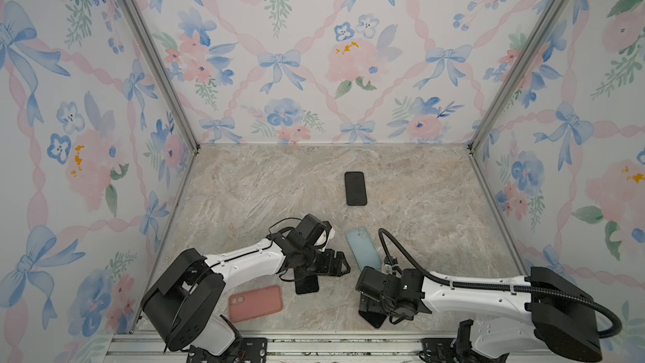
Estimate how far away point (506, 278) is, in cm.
49.1
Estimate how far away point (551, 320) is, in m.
0.42
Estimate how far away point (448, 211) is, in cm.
103.6
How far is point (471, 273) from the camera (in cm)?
89.5
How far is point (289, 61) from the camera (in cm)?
98.7
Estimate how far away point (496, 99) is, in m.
1.08
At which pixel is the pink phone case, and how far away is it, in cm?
(265, 300), 85.4 cm
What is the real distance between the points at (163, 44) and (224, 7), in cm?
24.2
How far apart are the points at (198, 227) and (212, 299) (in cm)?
61.4
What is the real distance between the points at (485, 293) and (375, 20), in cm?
78.5
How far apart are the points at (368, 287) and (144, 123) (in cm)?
83.1
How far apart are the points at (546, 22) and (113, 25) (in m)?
1.21
